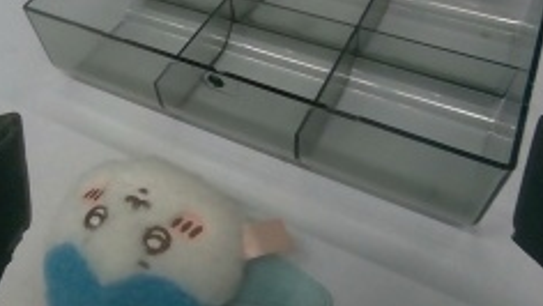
Based on this photo, what's the distance between the point at (44, 146) and the plush at (146, 272) in centimetres? Roughly is fine. Just the number.
9
What is the true 3D distance from the point at (81, 217) to the point at (31, 116) in centimetres? Roughly is fine. Just the number.
9
What's the camera depth reading for the point at (81, 217) in centimetres? Roughly is fine. Just the number.
15
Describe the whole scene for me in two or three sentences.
A see-through, grey-tinted tray with several compartments sits on a pale surface across the top of the view. Below it lies a soft white and blue plush with a stitched face and pink cheeks. Dark gripper parts show at the left and right edges.
How far does the plush at (146, 272) lie from the point of view of this shot in centimetres? Roughly is fine. Just the number.
14
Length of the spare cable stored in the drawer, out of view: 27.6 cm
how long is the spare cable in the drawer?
The spare cable is 27.6 cm long.
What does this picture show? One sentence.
A white and blue plush toy lies on a light surface next to a transparent divided tray, seen between dark gripper parts.
